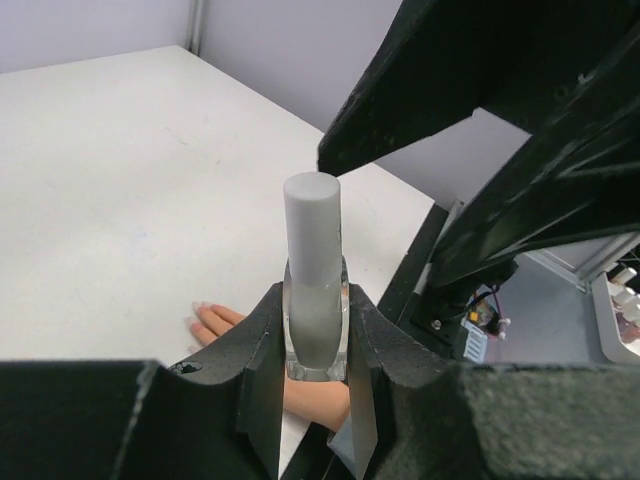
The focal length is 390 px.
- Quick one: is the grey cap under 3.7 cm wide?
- yes
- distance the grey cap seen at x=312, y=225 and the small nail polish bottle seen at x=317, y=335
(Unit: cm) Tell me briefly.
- 3.8 cm or so.
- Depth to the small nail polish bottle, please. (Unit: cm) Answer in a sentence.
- I'd say 12.2 cm.
